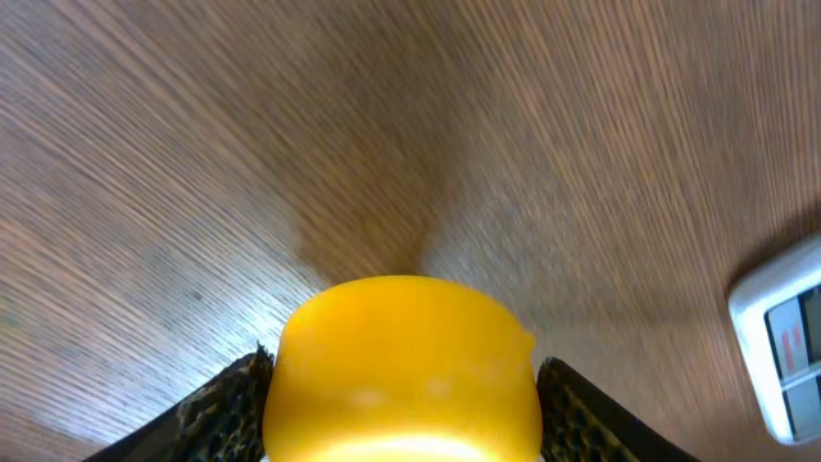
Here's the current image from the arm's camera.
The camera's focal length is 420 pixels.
Question: Sideways move to line up with the scale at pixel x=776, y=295, please. Answer in a sentence.
Answer: In the left-right direction, the scale is displaced from the claw by 151 millimeters to the right.

Question: Fingertips to the yellow scoop, what's the distance? Reply in plain English.
Answer: Straight-line range from the fingertips to the yellow scoop: 21 millimeters.

Question: How much more forward travel do the fingers need to be level with the scale? Answer in a sentence.
Answer: The approach-axis offset between the TCP and the scale is 71 millimeters.

